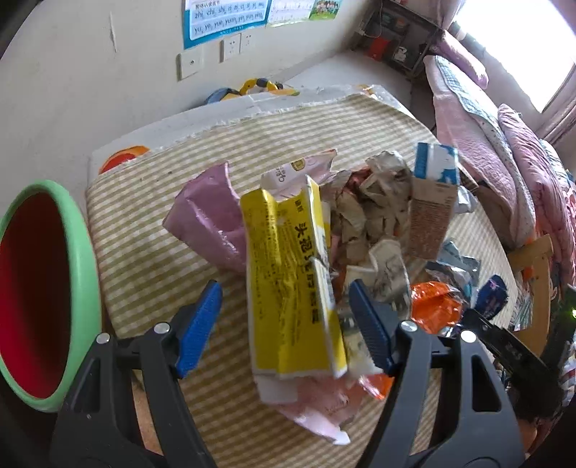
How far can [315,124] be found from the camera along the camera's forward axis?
0.853 ft

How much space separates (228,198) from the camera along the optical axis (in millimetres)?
138

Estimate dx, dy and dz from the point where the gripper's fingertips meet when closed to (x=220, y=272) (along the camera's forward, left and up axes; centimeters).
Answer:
(3.6, 5.2, -0.2)

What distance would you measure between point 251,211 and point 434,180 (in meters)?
0.128

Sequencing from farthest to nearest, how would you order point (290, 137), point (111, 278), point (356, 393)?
point (290, 137)
point (111, 278)
point (356, 393)

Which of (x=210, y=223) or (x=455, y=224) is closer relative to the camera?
(x=210, y=223)

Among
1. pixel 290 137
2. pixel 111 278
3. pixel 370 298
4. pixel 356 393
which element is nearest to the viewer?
pixel 370 298

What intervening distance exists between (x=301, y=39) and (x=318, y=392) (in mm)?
1309

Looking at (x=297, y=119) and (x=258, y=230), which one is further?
(x=297, y=119)

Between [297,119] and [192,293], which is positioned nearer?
[192,293]

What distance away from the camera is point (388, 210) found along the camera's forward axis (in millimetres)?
146

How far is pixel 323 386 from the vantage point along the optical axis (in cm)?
10.8

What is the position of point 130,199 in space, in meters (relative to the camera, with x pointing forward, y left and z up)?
(0.172, 0.149, 0.025)

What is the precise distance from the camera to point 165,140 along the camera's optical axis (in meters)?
0.207

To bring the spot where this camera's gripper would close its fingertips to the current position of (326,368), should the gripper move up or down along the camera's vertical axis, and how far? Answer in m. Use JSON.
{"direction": "down", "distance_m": 0.036}

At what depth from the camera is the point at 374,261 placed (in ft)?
0.414

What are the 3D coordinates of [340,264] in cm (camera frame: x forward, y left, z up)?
(15.4, -3.9, -2.8)

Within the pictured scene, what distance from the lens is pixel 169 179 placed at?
7.43 inches

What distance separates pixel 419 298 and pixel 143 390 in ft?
0.770

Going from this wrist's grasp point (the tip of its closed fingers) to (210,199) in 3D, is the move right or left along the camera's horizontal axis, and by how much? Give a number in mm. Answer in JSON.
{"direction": "left", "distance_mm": 48}

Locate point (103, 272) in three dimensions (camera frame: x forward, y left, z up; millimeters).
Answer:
(140, 158, -40)

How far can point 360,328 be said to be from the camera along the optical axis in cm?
8.9

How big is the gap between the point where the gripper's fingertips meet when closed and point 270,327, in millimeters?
30

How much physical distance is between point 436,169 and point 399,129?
0.220m

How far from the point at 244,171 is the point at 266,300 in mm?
135

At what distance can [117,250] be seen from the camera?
151 millimetres

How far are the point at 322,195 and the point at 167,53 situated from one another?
555 mm
